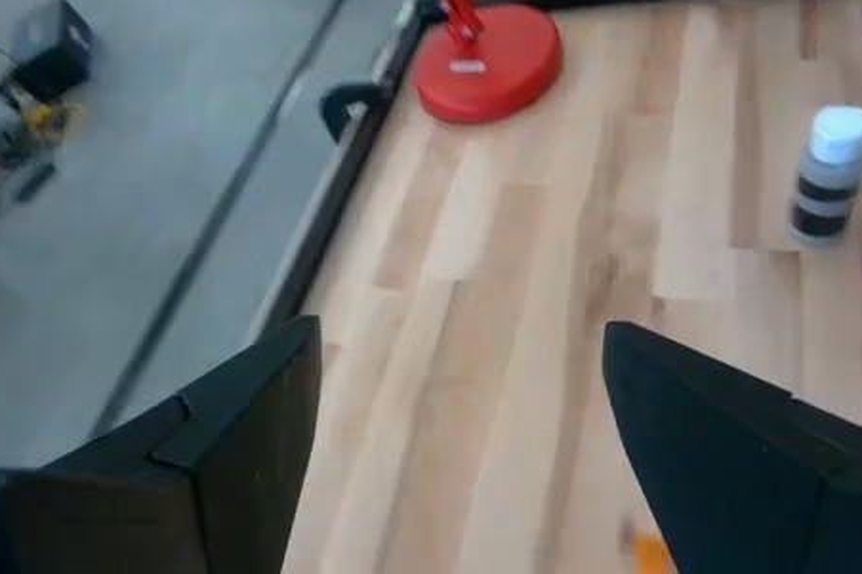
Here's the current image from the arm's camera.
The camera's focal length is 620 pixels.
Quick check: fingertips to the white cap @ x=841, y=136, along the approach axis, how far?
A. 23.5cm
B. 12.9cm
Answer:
A. 23.5cm
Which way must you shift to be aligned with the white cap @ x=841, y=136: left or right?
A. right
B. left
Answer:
A. right
